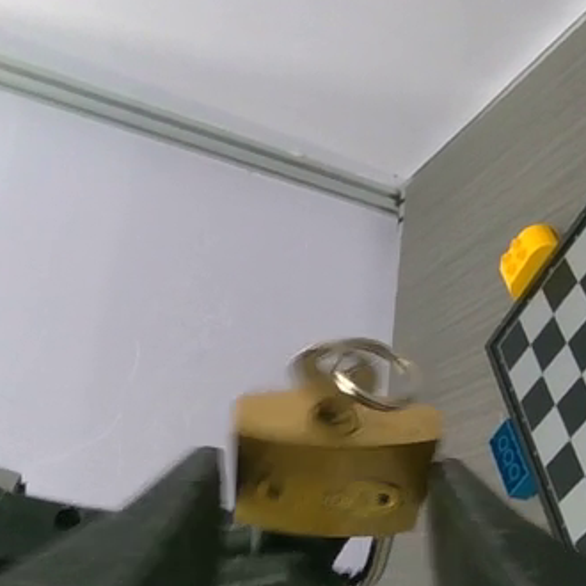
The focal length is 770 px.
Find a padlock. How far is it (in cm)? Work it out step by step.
Pixel: (338, 443)
Endpoints: (237, 438), (437, 438)
Size in the image = 437 - 237 = 200 px
Real size: about 3.7 cm
Depth = focal length * real size / size in the image = 770 * 3.7 / 200 = 14.2 cm
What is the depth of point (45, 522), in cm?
20.6
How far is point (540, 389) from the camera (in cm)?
63.1
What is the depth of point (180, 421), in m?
0.92
